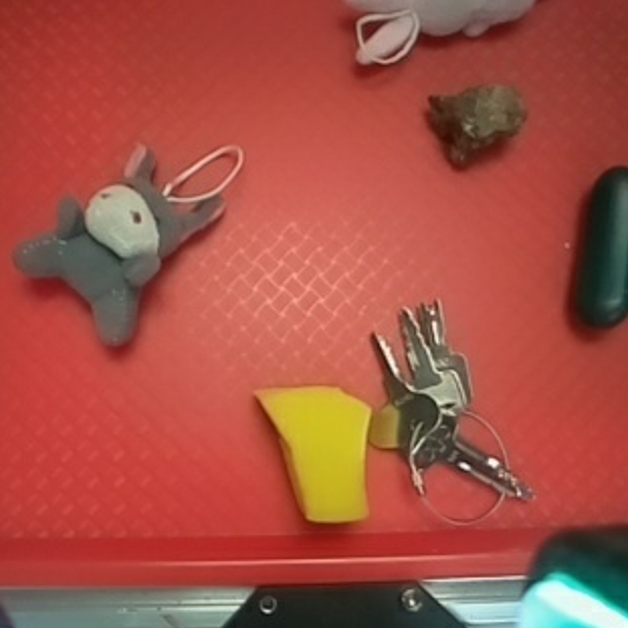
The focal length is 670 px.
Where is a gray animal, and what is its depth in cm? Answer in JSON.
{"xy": [118, 241], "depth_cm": 25.8}
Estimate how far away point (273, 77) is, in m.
0.304
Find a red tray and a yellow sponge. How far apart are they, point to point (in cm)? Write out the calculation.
Red tray: pixel (279, 548), depth: about 27.8 cm
Yellow sponge: pixel (318, 453), depth: about 27.3 cm
Gap across the image: about 4.3 cm
Depth gap = 27.8 - 27.3 = 0.5 cm
Straight-line distance = sqrt(gap across the image^2 + depth gap^2) = sqrt(4.3^2 + 0.5^2) = 4.3 cm
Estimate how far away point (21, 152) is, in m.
0.298
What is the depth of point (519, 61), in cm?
30.7
